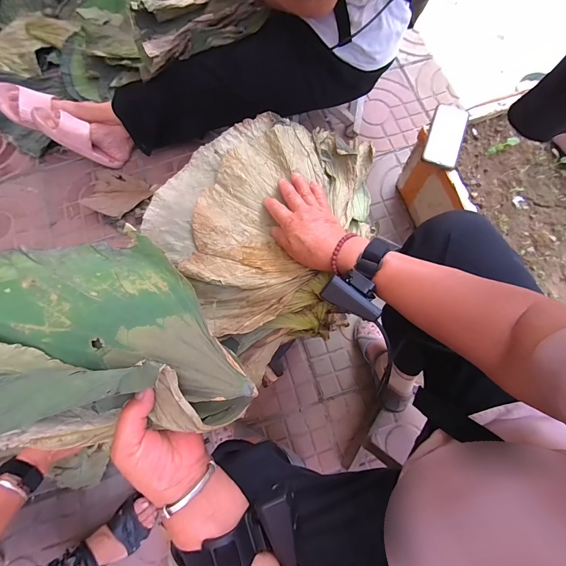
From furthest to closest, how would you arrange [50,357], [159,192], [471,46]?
[471,46], [159,192], [50,357]

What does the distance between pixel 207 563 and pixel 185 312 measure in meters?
0.219

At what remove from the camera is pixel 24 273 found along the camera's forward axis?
0.918 ft

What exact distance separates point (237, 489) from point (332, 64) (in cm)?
81.4

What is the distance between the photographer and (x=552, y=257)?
2.119 ft

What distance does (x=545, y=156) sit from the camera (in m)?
0.703

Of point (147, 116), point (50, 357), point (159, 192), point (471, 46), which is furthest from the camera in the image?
point (471, 46)

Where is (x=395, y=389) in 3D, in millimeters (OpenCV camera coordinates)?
(240, 227, 642)

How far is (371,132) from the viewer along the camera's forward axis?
3.216ft

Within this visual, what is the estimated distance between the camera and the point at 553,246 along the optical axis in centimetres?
65.4

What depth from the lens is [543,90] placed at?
272 mm

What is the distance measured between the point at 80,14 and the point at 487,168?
4.918 ft

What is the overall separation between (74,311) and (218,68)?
709mm

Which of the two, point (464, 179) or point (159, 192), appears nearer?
point (159, 192)

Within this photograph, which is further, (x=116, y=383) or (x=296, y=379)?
(x=296, y=379)

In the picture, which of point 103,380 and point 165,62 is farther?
point 165,62

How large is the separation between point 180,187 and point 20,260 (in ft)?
0.783

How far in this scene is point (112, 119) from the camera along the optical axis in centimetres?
87.0

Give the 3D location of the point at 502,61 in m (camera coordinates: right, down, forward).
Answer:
(0.785, -0.790, 1.077)

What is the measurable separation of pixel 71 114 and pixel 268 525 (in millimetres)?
1041

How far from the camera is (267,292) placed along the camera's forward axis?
16.35 inches

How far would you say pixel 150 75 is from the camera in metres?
0.730

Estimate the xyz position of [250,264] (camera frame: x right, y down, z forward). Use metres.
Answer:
(-0.047, -0.027, 0.435)
